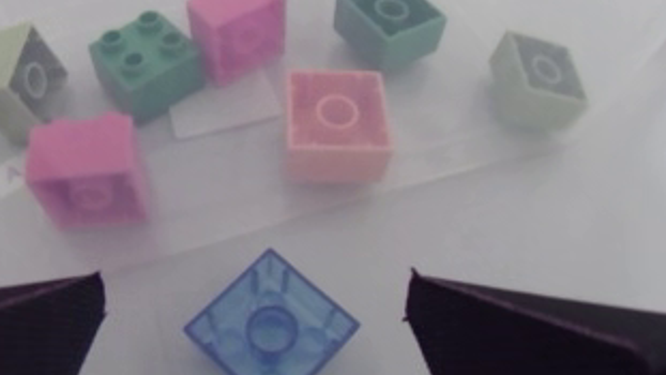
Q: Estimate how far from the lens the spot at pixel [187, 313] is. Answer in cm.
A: The camera is 13.5 centimetres from the spot at pixel [187, 313].
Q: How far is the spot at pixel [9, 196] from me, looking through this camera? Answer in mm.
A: It's about 144 millimetres away.
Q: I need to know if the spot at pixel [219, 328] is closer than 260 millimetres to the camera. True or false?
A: true
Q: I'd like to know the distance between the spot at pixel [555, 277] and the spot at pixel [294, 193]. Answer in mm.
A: ~97 millimetres
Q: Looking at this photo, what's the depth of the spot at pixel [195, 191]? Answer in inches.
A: The spot at pixel [195, 191] sits about 6.1 inches away.
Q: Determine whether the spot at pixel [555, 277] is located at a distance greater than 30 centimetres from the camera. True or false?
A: false
